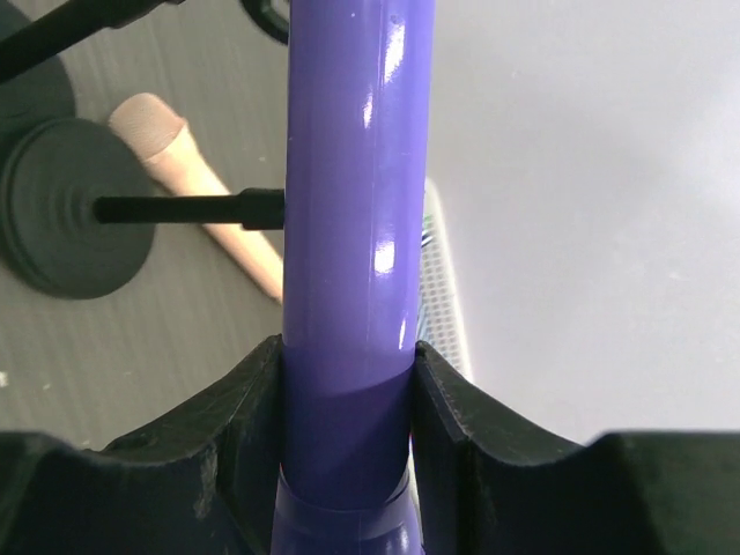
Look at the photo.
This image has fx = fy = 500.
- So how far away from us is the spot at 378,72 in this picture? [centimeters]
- 10.3cm
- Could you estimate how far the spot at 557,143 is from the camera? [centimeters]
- 63.2cm
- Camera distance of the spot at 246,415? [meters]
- 0.085m
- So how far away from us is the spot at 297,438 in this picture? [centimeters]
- 11.8cm
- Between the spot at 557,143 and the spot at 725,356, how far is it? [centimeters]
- 32.9cm
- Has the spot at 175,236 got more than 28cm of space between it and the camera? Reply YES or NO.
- YES
